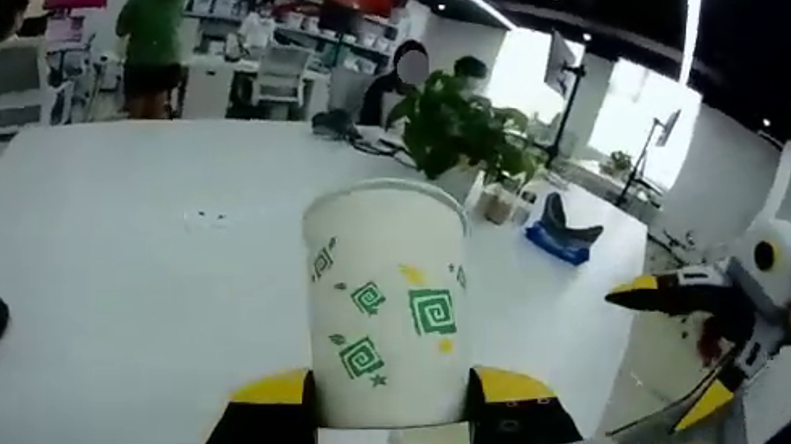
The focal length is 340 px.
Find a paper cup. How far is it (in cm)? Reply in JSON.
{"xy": [385, 239], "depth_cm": 10.4}
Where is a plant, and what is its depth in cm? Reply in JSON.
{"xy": [452, 126], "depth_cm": 73.1}
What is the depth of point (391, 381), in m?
0.08
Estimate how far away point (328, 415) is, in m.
0.09
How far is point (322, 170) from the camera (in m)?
0.82
